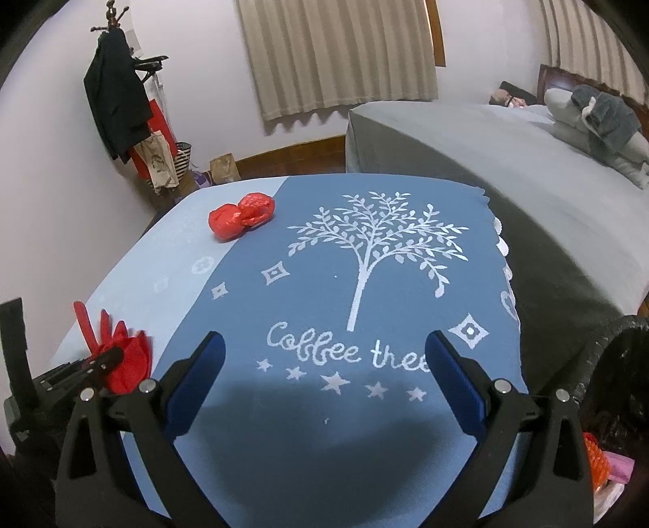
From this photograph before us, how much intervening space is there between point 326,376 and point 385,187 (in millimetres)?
281

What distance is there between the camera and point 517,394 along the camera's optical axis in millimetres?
56

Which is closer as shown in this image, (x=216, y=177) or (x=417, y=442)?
(x=417, y=442)

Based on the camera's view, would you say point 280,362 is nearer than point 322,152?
Yes

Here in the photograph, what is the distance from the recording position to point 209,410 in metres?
0.153

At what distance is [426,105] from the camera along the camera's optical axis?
1187 millimetres

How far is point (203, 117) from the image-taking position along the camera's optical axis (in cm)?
158.3

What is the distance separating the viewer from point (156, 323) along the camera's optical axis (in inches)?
8.91

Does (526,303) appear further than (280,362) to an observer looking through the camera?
Yes

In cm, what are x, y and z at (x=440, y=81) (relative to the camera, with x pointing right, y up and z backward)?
(107.2, 173.7, -166.2)

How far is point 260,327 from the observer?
20.6 centimetres

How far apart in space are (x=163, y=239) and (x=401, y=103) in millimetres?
1515

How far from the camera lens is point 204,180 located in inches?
70.78

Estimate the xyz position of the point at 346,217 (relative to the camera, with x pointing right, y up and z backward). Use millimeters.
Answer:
(25, 61, -305)

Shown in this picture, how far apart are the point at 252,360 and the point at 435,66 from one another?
258.8 cm

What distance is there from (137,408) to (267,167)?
2.168 m

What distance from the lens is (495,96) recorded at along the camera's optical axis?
168.7 cm

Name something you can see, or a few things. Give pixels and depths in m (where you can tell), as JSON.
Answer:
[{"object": "white tree", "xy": [377, 248], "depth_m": 0.253}, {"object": "black liner", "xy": [609, 366]}, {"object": "grey bed", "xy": [507, 163], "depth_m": 0.495}, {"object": "coat stand", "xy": [111, 15]}, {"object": "crumpled red plastic bag", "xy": [241, 215], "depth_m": 0.303}, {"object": "tablecloth", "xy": [365, 447], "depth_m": 0.123}]
